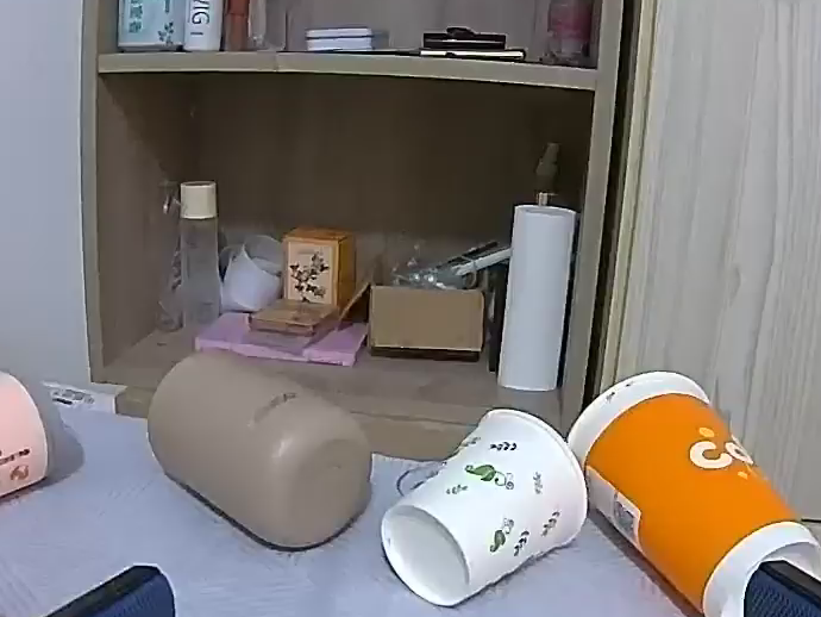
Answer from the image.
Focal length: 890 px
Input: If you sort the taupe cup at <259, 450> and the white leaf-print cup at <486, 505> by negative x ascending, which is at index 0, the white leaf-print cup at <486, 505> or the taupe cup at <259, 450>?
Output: the white leaf-print cup
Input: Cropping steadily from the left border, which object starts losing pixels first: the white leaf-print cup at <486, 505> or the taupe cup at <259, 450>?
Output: the taupe cup
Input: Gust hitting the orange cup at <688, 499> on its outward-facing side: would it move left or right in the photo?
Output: left
